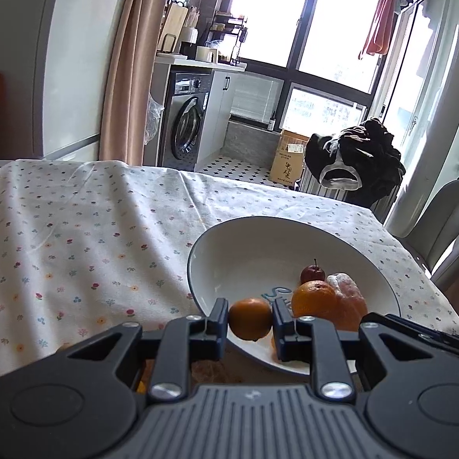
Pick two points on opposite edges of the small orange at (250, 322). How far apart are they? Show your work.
Actual size ≈ 2.1 cm
Edge pixels: (250, 298), (250, 340)
Apparent size = 340 - 298 = 42 px
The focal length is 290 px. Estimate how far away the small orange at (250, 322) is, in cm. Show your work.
Depth = focal length × actual size / apparent size = 290 × 2.1 / 42 = 14.5 cm
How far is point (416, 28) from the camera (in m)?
1.471
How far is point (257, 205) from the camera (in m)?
0.452
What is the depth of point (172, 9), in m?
1.176
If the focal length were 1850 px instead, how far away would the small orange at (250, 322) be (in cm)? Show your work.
Depth = focal length × actual size / apparent size = 1850 × 2.1 / 42 = 92.5 cm
